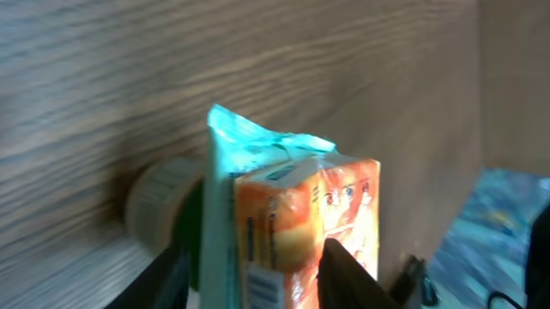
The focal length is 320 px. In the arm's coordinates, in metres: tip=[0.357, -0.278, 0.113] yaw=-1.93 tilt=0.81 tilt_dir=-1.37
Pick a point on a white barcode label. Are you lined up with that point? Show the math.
White barcode label: pixel (264, 280)
Where the gripper would land if lowered vertically: (106, 189)
Gap right in the image: about 0.007 m
Gap up in the image: about -0.009 m
Image right, in the arm's axes = (cos(yaw), sin(yaw)) = (cos(-1.93), sin(-1.93)) = (-0.352, -0.936)
Image up, in the arm's axes = (-sin(yaw), cos(yaw)) = (0.936, -0.352)
Move = gap right * image right + gap up * image up = 0.007 * (-0.352, -0.936) + (-0.009) * (0.936, -0.352) = (-0.011, -0.003) m
Goal = tip + move = (0.357, -0.278) + (-0.011, -0.003) = (0.346, -0.281) m
Distance to move = sqrt((-0.011)^2 + (-0.003)^2) = 0.011 m
Lined up (within 0.02 m)? 0.011 < 0.02, so yes
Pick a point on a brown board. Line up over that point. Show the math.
Brown board: pixel (90, 52)
Where the gripper would land if lowered vertically: (106, 189)
Gap right in the image: about -0.009 m
Gap up in the image: about 0.077 m
Image right, in the arm's axes = (cos(yaw), sin(yaw)) = (cos(-1.93), sin(-1.93)) = (-0.352, -0.936)
Image up, in the arm's axes = (-sin(yaw), cos(yaw)) = (0.936, -0.352)
Move = gap right * image right + gap up * image up = -0.009 * (-0.352, -0.936) + 0.077 * (0.936, -0.352) = (0.075, -0.019) m
Goal = tip + move = (0.357, -0.278) + (0.075, -0.019) = (0.432, -0.297) m
Distance to move = sqrt(0.075^2 + (-0.019)^2) = 0.077 m
Lined up to begin with (within 0.02 m)? 0.077 >= 0.02, so no
